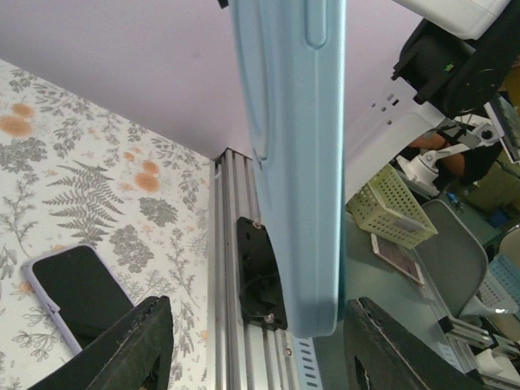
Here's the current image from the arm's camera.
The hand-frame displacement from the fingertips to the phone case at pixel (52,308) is 19.9cm to the left, 19.0cm down and 19.8cm forward.
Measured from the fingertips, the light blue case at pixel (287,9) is 7.2cm away.
